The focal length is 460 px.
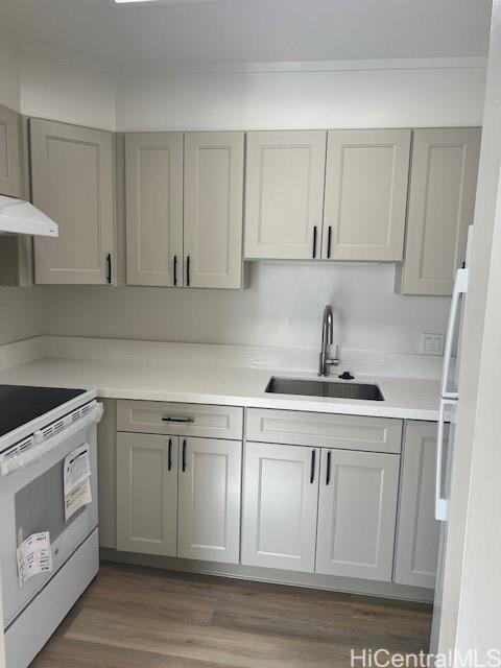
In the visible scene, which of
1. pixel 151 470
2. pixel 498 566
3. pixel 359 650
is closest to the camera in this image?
pixel 498 566

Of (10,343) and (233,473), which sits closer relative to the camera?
(233,473)

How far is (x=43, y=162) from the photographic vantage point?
88.4 inches

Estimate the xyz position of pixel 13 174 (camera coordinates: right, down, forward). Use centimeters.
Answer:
(-109, -73, 214)

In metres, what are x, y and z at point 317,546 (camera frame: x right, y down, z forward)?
(0.31, 0.96, 2.11)

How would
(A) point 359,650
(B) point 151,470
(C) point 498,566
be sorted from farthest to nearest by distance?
(B) point 151,470
(A) point 359,650
(C) point 498,566

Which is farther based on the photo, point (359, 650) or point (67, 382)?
point (67, 382)

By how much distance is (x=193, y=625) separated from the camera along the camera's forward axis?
6.38 feet

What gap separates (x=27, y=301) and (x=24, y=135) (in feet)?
2.96

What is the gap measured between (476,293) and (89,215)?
207cm

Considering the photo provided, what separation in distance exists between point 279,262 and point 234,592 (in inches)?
65.6

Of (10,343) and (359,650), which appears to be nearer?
(359,650)

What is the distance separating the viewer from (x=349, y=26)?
1901 millimetres

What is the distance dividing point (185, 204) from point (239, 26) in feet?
2.63

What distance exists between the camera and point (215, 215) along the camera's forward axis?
234 centimetres

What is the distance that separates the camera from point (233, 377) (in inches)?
94.8

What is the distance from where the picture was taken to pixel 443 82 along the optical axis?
2.17 meters

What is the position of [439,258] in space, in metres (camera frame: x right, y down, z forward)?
(0.89, -0.36, 2.19)

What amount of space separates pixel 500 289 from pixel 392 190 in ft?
5.52

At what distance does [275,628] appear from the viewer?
194 centimetres

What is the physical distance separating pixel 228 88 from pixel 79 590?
245 centimetres

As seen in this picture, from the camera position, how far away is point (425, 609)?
2.09m

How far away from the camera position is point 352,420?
201cm
